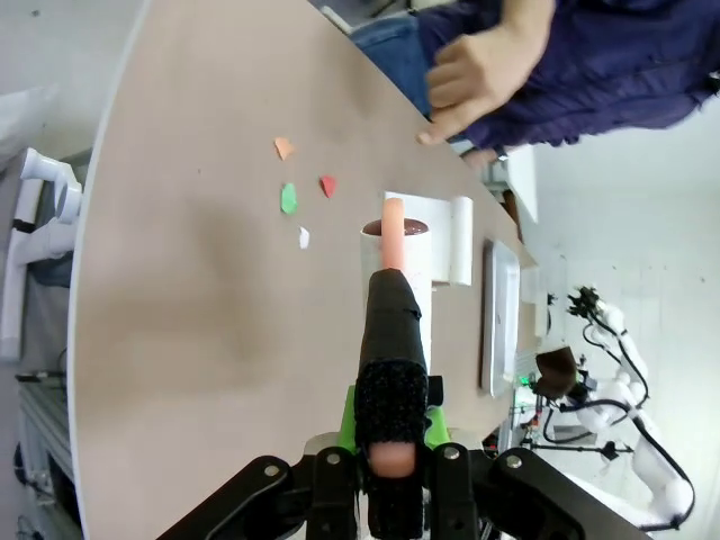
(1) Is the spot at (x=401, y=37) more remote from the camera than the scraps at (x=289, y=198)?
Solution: yes
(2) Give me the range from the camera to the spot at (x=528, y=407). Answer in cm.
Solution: 204.9 cm
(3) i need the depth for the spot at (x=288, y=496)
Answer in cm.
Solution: 9.2 cm
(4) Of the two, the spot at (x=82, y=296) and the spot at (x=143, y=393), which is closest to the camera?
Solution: the spot at (x=82, y=296)
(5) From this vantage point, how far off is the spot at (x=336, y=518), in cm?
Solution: 7.9 cm
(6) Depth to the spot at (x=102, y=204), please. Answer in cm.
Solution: 20.4 cm
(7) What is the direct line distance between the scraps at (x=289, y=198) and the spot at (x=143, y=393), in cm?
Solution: 20.0 cm
